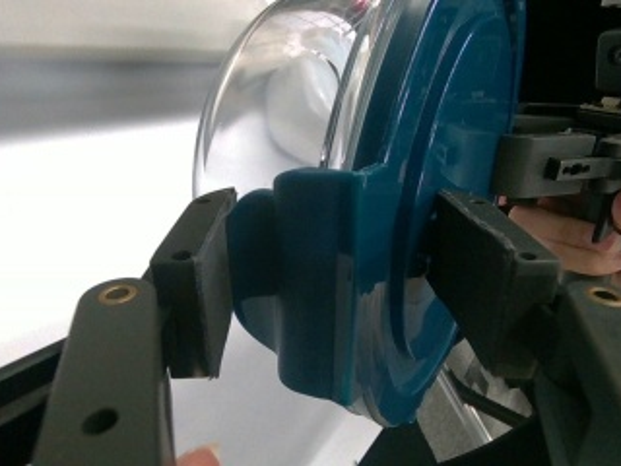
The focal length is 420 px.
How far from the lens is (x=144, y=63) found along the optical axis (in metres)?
0.281

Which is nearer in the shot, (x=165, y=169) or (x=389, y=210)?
(x=389, y=210)

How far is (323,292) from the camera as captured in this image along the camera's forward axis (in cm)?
9.5

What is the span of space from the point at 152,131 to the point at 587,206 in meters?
0.254

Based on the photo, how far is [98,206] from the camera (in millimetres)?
220

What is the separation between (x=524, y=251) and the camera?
0.081m

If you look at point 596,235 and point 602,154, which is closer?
point 602,154

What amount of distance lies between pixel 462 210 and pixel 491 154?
3.18 inches

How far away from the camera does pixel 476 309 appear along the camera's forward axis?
0.093m

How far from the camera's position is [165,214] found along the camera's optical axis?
24.6cm

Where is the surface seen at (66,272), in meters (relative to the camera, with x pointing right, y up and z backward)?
(-0.114, -0.019, -0.196)

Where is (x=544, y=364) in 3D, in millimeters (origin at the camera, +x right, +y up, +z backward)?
(43, -24, -77)

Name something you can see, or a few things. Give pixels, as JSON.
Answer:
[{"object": "round clear bowl", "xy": [286, 88]}]

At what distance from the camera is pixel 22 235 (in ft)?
0.624

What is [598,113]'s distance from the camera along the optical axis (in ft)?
0.711

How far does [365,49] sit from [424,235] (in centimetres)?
5.0

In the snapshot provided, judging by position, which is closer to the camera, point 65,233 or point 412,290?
point 412,290

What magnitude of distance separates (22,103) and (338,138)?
199 millimetres
